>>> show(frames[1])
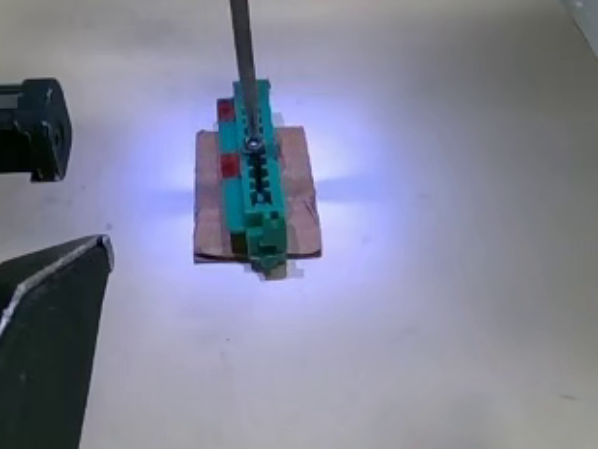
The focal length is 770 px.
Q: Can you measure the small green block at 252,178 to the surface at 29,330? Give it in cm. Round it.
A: 9cm
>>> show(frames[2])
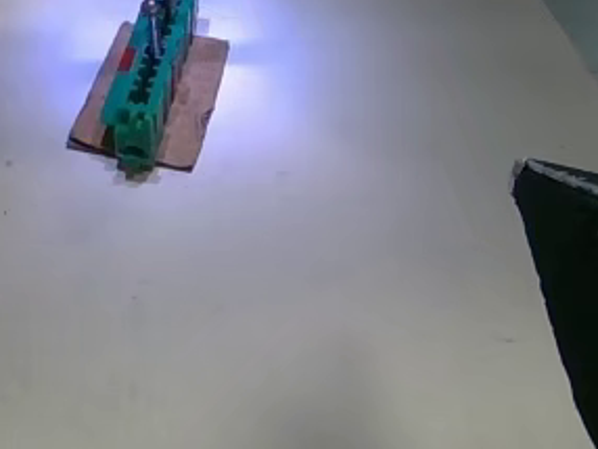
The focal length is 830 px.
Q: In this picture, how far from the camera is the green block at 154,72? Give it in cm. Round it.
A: 17cm
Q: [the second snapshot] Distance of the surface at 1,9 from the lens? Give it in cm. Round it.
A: 19cm
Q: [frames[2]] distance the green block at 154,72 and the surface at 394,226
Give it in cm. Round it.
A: 6cm
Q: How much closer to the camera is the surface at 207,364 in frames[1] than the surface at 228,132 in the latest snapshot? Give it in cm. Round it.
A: 3cm
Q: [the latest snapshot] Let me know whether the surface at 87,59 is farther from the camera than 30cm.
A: no
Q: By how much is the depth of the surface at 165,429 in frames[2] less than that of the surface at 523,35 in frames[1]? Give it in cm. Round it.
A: 8cm
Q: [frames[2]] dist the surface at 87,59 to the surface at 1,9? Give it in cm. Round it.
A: 3cm
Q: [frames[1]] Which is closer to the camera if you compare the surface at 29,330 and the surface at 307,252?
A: the surface at 29,330
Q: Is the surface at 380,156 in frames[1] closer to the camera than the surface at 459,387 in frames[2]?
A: no
